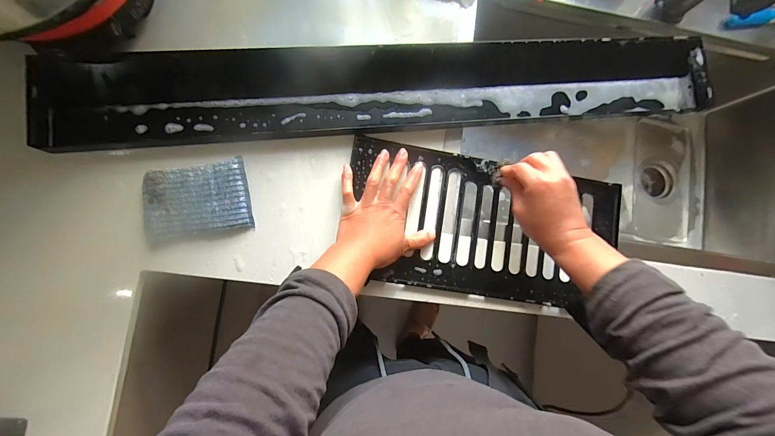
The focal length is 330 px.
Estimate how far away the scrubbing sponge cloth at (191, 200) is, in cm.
40.7
